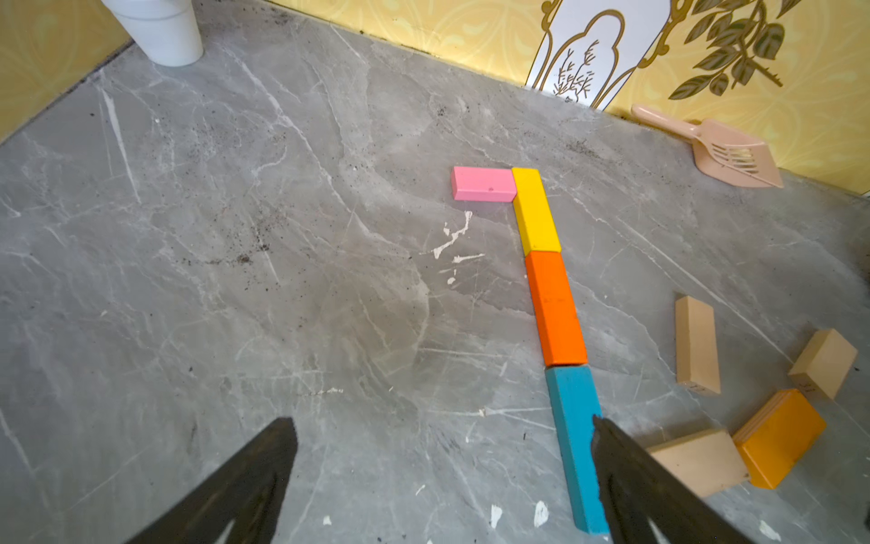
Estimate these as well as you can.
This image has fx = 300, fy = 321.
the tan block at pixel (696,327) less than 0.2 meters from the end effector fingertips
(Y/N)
N
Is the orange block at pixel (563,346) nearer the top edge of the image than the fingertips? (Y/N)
Y.
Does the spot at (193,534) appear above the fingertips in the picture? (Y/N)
N.
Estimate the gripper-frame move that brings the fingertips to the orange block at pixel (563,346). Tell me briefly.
It's 0.096 meters right, 0.069 meters down and 0.117 meters forward.
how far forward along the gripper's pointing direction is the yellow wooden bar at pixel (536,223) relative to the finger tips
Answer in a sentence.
The forward distance from the fingertips along the gripper's pointing direction to the yellow wooden bar at pixel (536,223) is 0.204 meters.
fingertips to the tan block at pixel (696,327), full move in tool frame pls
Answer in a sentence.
Move the gripper 0.222 meters right, 0.075 meters down and 0.147 meters forward.
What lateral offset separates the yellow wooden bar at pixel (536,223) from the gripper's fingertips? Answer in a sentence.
With respect to the gripper tips, the lateral displacement of the yellow wooden bar at pixel (536,223) is 0.091 meters right.
